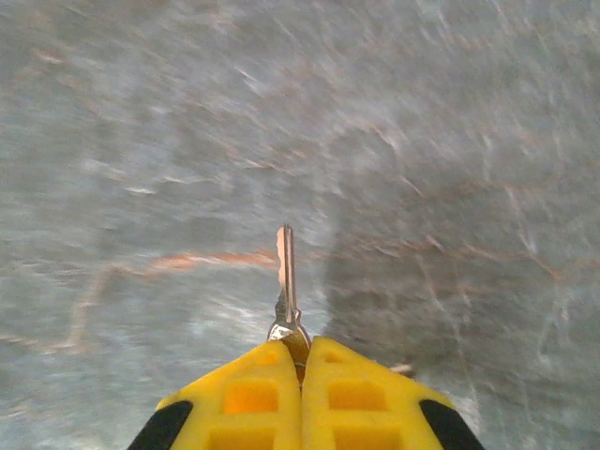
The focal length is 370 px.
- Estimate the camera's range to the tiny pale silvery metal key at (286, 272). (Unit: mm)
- approximately 119 millimeters
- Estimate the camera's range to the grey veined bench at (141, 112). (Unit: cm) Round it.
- approximately 14 centimeters
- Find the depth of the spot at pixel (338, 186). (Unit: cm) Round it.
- approximately 12 centimeters
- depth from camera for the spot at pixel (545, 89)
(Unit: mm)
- approximately 96 millimeters
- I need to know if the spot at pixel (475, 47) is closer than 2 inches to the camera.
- no
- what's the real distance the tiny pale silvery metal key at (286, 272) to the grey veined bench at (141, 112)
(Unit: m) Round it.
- approximately 0.08 meters
